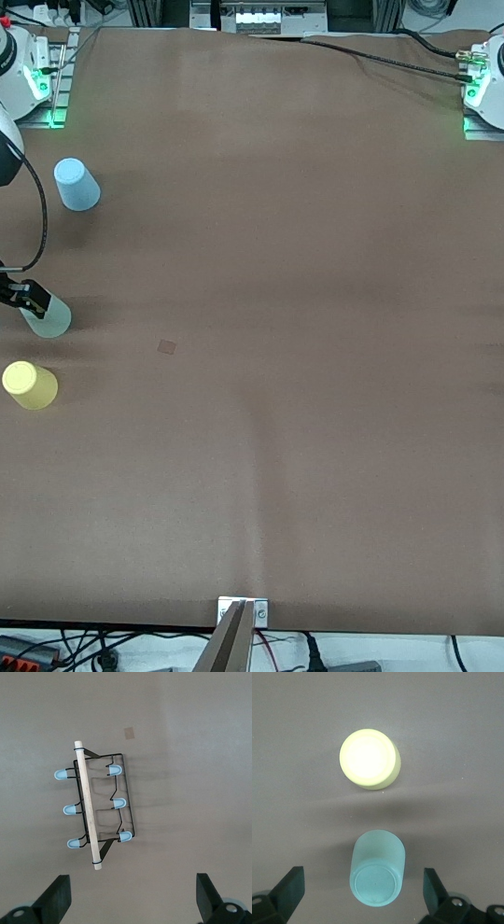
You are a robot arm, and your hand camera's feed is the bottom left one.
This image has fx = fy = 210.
The straight-line distance between the gripper tips and the black cup holder at (97, 807) is 43.3 cm.
